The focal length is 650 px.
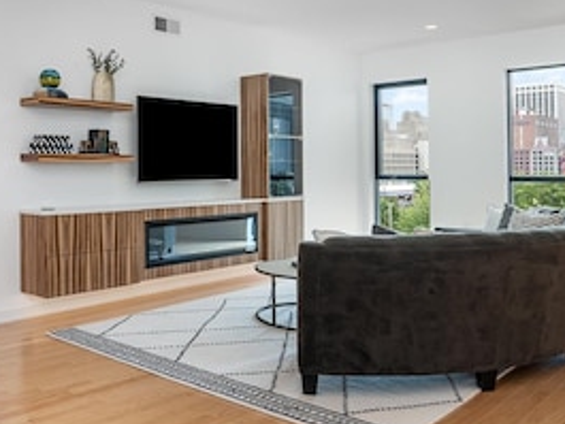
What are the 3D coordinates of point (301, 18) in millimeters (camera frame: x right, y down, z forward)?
(170, -2017, 6695)

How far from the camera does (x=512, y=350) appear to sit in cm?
367

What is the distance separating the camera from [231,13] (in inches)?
252

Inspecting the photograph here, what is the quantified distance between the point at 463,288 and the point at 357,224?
5.48 meters

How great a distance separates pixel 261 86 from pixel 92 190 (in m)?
2.23

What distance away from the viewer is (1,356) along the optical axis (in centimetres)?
392

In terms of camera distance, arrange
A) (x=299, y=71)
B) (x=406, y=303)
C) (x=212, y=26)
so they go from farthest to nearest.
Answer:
(x=299, y=71) > (x=212, y=26) > (x=406, y=303)

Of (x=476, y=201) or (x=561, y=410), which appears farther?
(x=476, y=201)

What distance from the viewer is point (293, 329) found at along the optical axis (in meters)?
4.69

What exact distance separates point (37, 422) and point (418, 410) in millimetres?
1831

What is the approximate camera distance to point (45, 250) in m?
4.62

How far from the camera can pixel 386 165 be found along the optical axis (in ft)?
29.2

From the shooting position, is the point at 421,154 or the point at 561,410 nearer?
the point at 561,410

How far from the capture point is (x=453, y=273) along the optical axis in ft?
11.1

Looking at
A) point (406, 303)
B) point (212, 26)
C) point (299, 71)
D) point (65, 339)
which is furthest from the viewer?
point (299, 71)

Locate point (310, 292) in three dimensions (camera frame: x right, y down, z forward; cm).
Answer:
(12, 39, 332)

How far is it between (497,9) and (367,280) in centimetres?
434

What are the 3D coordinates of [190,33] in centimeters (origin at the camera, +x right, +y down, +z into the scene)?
(-92, -178, 625)

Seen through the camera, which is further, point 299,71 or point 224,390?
point 299,71

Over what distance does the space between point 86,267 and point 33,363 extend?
1.16m

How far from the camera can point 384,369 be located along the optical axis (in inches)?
136

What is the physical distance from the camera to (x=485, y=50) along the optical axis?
788cm

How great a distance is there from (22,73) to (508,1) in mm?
4435
